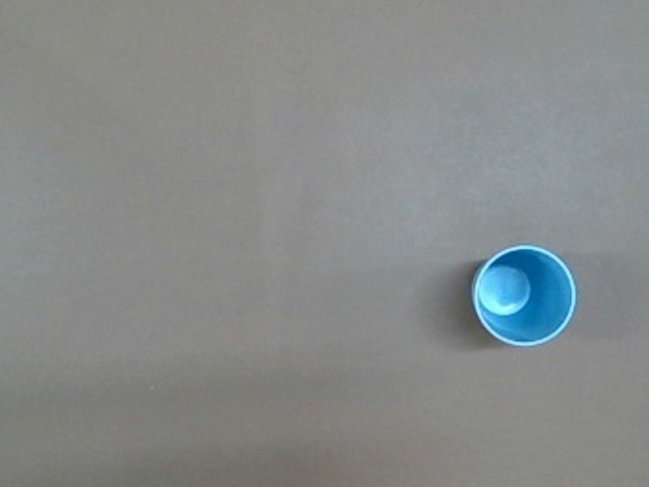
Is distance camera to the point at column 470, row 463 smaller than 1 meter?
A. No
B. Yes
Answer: B.
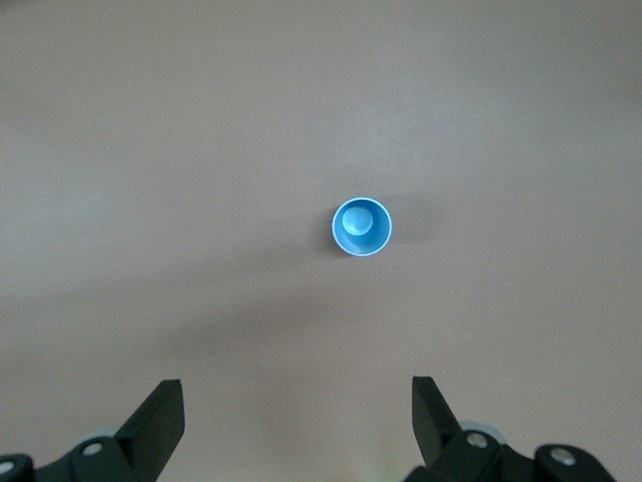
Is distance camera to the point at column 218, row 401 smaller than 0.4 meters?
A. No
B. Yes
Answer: A.
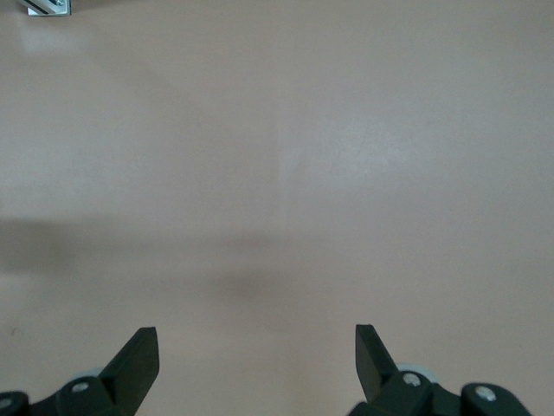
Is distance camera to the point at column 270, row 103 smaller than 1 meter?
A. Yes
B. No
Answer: A.
